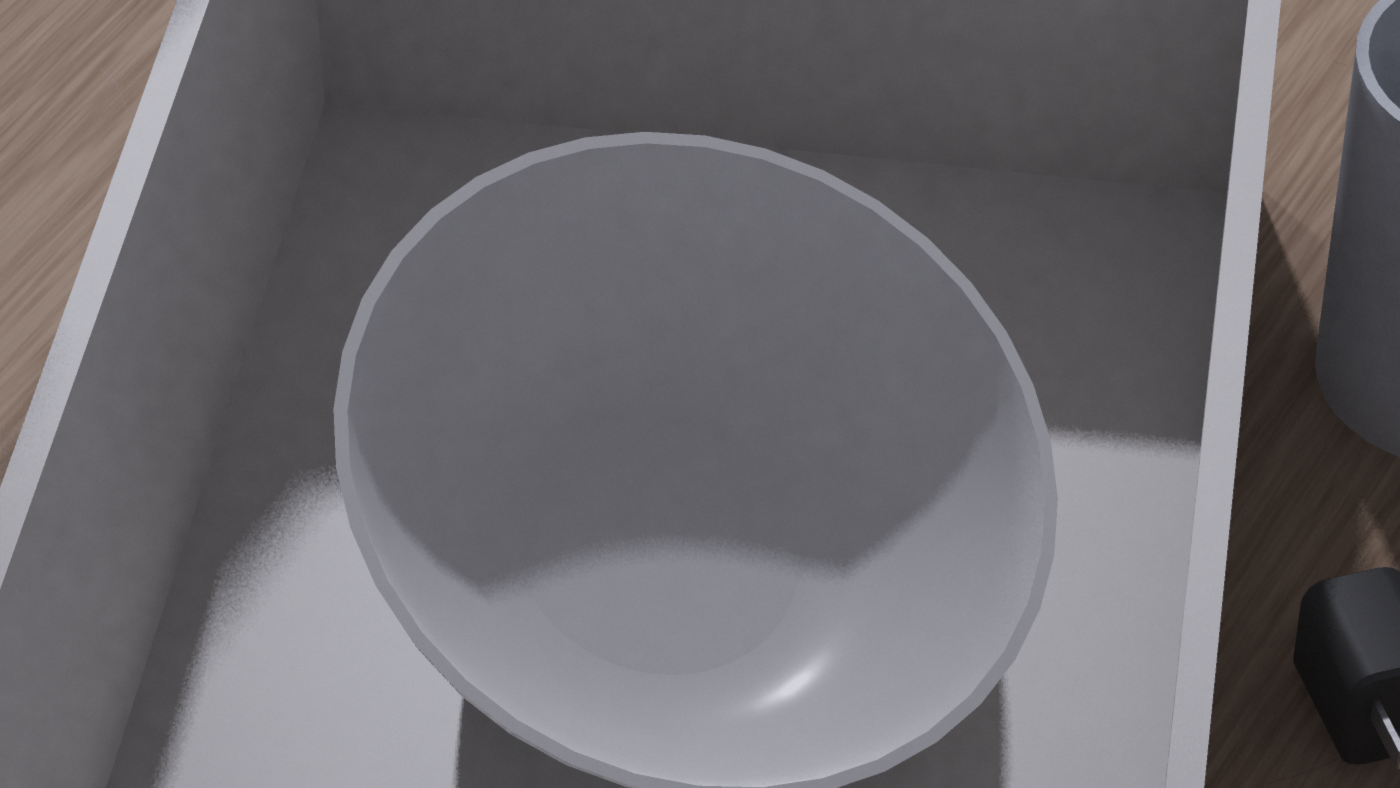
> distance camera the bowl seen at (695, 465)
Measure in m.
1.020 meters
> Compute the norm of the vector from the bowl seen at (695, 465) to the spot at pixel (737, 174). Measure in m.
0.066 meters
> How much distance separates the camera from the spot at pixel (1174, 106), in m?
1.179 meters
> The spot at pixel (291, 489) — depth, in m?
1.122 meters
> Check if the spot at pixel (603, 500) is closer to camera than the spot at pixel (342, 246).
Yes
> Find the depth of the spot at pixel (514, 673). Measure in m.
0.977 meters
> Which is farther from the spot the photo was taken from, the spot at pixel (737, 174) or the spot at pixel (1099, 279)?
The spot at pixel (1099, 279)
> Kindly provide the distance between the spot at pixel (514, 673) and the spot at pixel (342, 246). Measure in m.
0.236 meters
